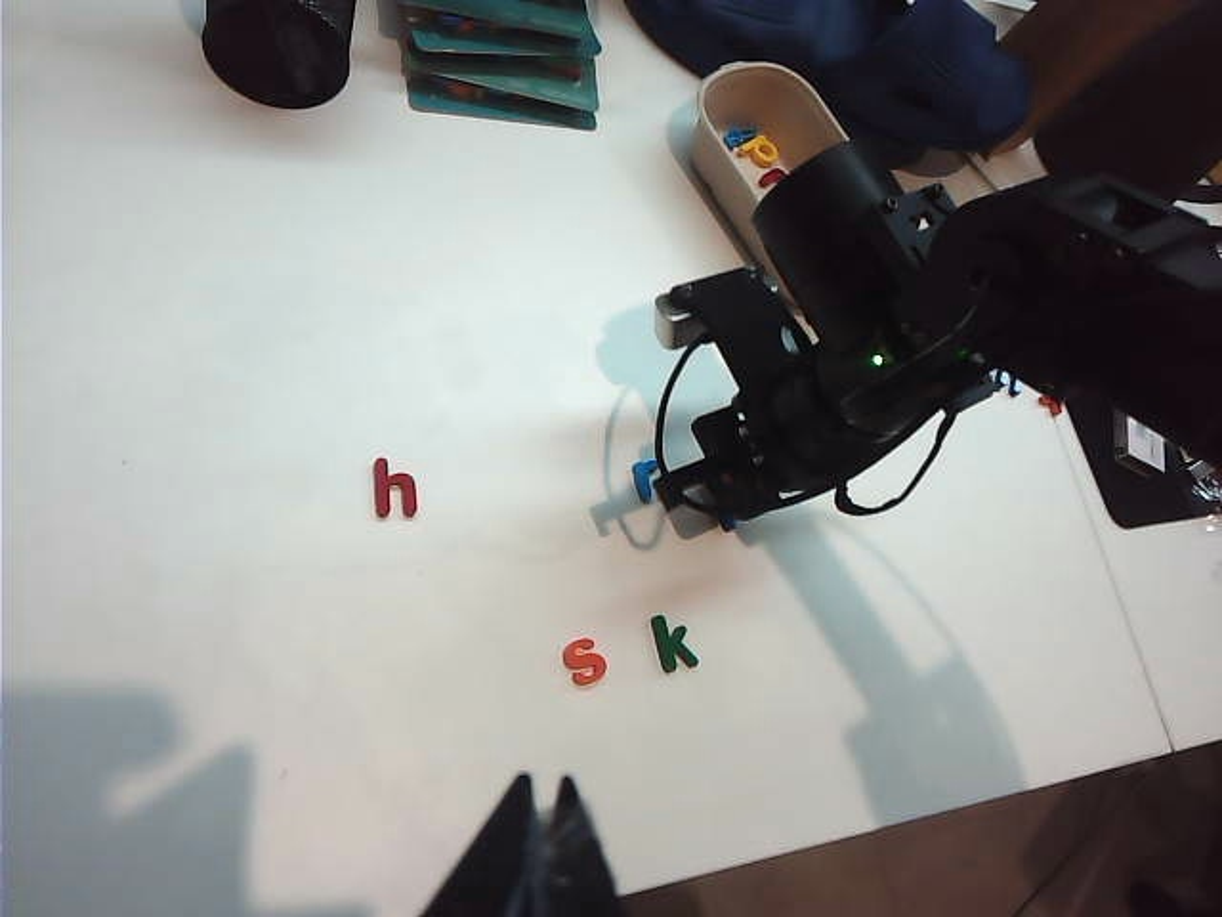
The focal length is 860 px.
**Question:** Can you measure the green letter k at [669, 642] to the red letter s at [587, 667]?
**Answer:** roughly 2 in

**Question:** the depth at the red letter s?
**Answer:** roughly 18 in

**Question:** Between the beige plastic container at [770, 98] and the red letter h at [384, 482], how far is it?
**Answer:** roughly 16 in

